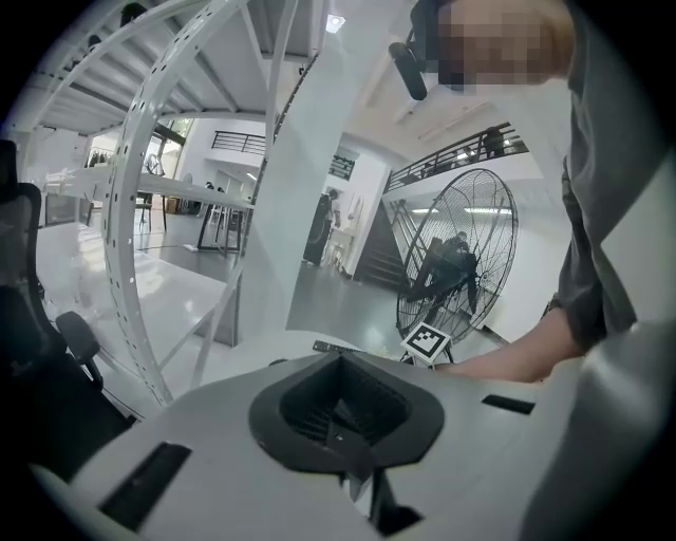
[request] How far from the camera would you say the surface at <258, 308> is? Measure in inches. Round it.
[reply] 25 inches.
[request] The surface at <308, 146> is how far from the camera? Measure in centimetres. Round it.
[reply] It's about 48 centimetres away.
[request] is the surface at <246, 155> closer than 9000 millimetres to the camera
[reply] Yes
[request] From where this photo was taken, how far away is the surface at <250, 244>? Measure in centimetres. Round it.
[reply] About 55 centimetres.
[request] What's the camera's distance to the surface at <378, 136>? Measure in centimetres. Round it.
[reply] Somewhere near 320 centimetres.
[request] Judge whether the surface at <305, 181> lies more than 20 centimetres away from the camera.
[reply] Yes
